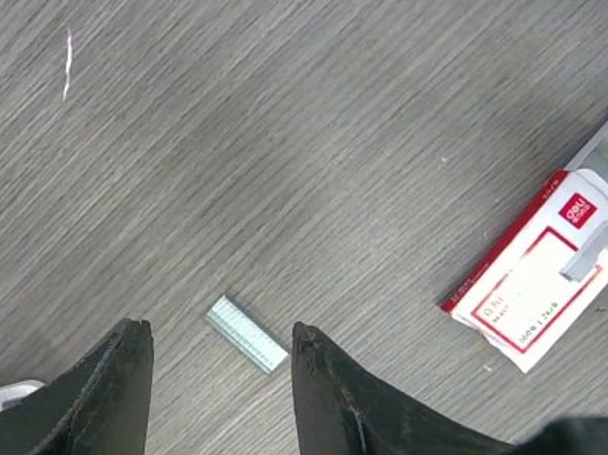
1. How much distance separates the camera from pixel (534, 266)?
23.2 cm
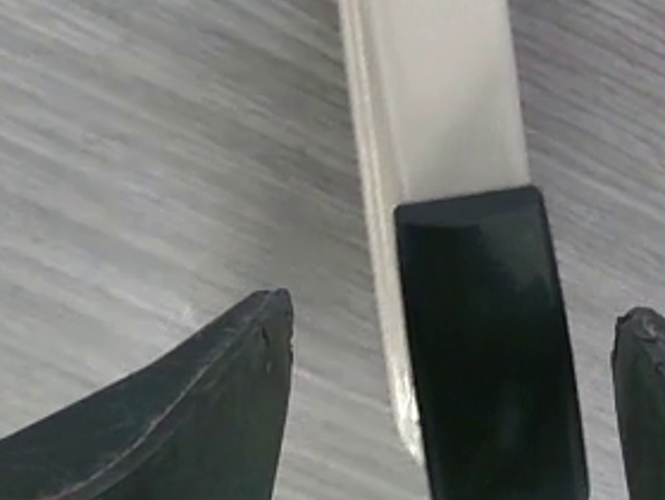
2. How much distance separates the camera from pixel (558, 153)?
20.1 cm
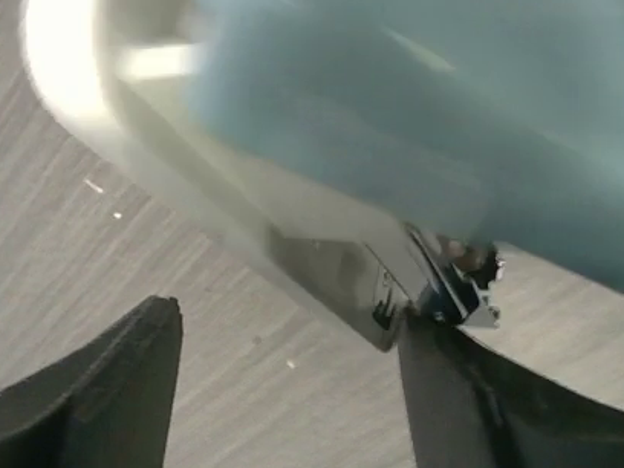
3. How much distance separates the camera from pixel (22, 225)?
29.4 cm
